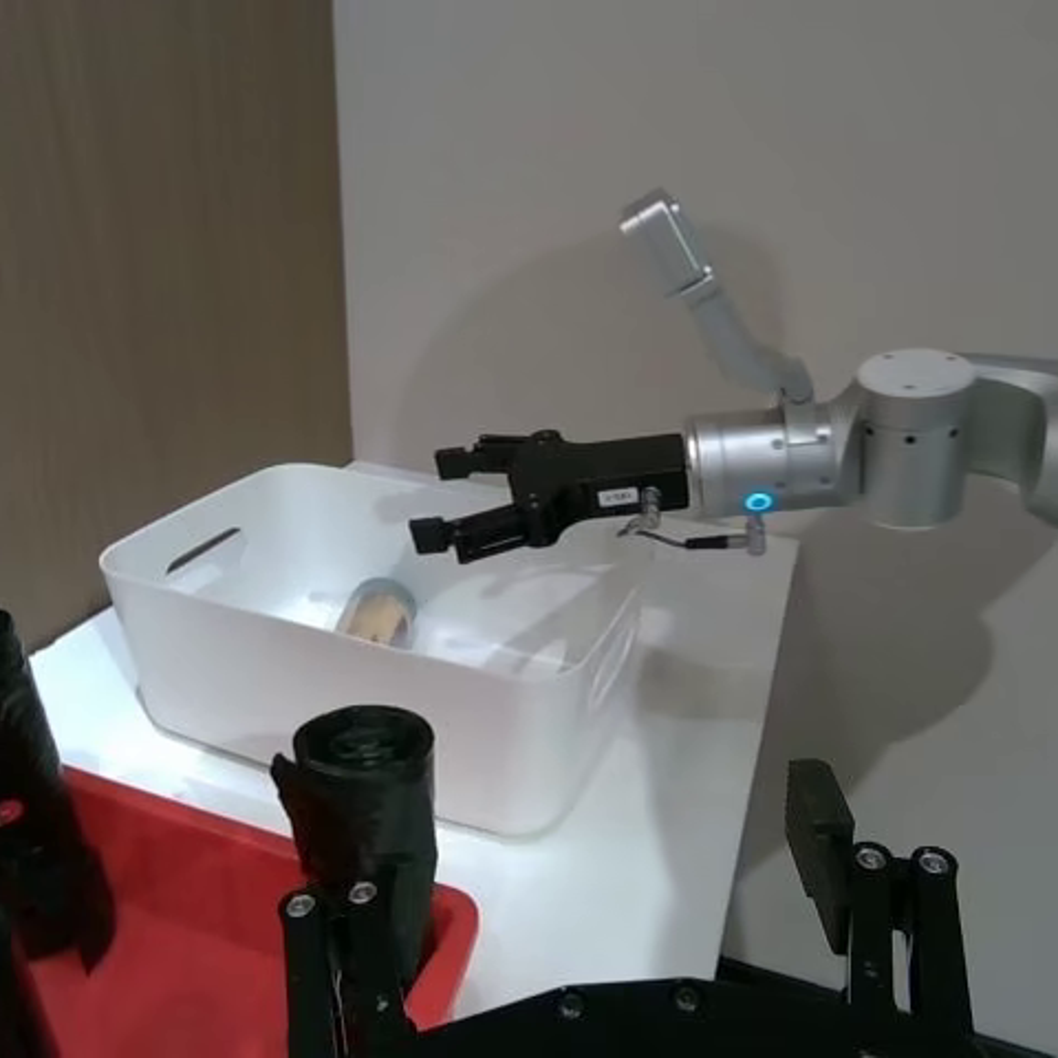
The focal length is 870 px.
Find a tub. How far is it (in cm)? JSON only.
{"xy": [378, 611], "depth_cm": 59.1}
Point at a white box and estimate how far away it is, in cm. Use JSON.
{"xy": [351, 668], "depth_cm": 44.3}
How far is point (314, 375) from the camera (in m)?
0.864
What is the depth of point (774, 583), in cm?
75.8
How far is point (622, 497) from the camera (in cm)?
45.8
